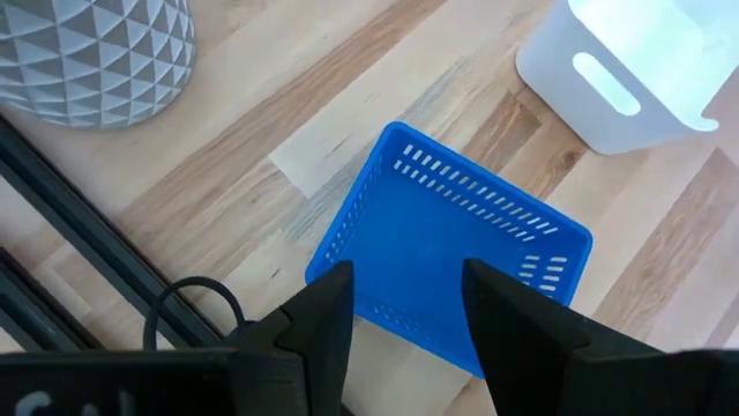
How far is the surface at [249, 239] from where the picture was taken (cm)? 26.1 centimeters
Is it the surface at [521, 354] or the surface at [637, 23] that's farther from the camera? the surface at [637, 23]
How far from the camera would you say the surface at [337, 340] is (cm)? 8.0 centimeters
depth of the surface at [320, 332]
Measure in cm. 6.6 centimeters
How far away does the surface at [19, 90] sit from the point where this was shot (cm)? 18.6 centimeters
